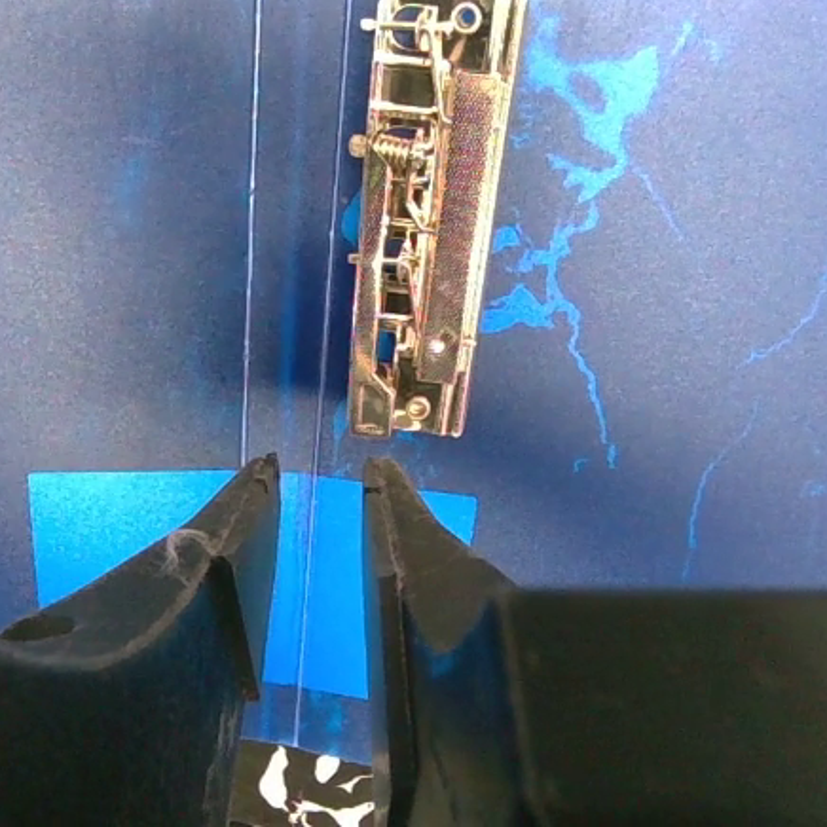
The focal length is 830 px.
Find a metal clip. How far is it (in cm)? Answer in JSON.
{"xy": [448, 25], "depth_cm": 16.3}
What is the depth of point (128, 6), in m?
0.17
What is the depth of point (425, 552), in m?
0.10
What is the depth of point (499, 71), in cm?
16.5
